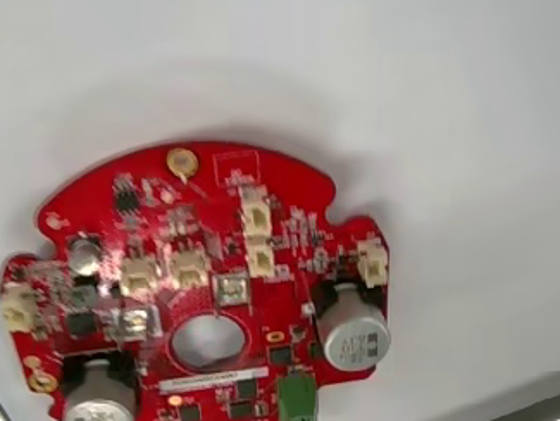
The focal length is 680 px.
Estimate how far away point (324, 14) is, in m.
0.151
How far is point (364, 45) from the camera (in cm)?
15.4
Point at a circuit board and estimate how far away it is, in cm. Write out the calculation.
Location: (135, 266)
Edge pixels: (1, 284), (386, 305)
Size in pixels = √((386 - 1)² + (305 - 284)²) = 386 px
Real size ≈ 8.8 cm
Depth = focal length × real size / size in pixels = 680 × 8.8 / 386 = 15.5 cm
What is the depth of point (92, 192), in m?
0.144
